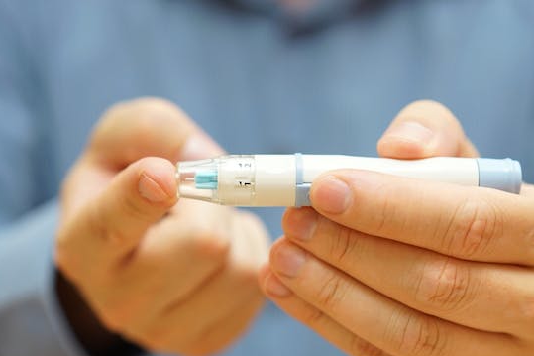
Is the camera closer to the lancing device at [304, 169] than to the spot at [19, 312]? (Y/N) Y
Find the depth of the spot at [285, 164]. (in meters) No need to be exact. 0.35m.
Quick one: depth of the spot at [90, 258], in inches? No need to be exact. I'd estimate 16in.
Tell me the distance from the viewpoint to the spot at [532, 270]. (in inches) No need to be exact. It's roughly 15in from the lens.
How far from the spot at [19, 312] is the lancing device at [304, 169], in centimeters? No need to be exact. Around 20cm.
